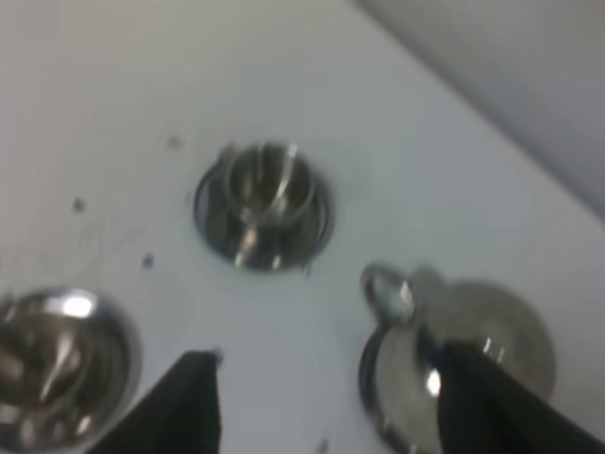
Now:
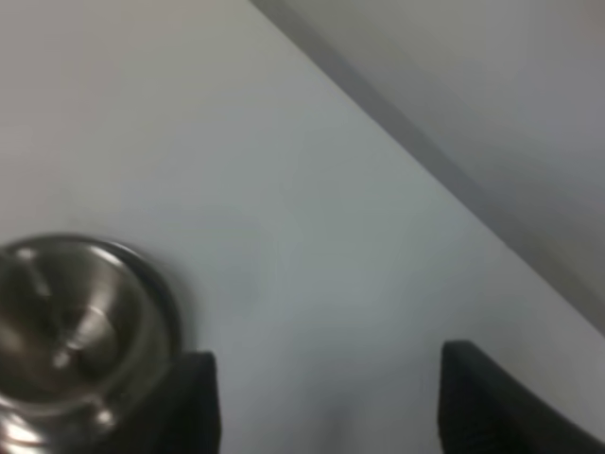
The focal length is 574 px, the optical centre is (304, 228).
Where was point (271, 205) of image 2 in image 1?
[377, 141]
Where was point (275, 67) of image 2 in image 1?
[377, 58]
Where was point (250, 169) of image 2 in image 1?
[363, 120]
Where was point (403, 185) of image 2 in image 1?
[465, 129]
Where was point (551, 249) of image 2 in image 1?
[578, 175]
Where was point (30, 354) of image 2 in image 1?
[252, 205]
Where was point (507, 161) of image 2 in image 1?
[540, 112]
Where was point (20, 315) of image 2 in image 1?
[248, 183]
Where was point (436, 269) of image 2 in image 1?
[487, 180]
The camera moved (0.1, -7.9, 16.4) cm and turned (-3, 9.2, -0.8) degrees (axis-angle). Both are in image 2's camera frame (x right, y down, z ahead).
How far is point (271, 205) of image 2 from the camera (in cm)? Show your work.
In image 1: (377, 141)
Lens distortion: small
Without the rotation = (377, 141) rotated by (3, -9.2, 0.8) degrees = (286, 111)
Parallax in y = 111 − 205 = -94 px
Pixels from centre = 111 − 228 = -117 px
Depth = (focal length × move down − pixels from centre × move ahead) / parallax = (574 × (-7.9) − (-117) × 16.4) / (-94) = (-4534.6 − (-1918.8)) / (-94) = -2615.8 / (-94) = 27.8 cm
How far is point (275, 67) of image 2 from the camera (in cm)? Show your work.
In image 1: (377, 58)
Lens distortion: small
Without the rotation = (377, 58) rotated by (3, -9.2, 0.8) degrees = (287, 27)
Parallax in y = 27 − 67 = -40 px
Pixels from centre = 27 − 228 = -201 px
Depth = (focal length × move down − pixels from centre × move ahead) / parallax = (574 × (-7.9) − (-201) × 16.4) / (-40) = (-4534.6 − (-3296.4)) / (-40) = -1238.2 / (-40) = 31.0 cm
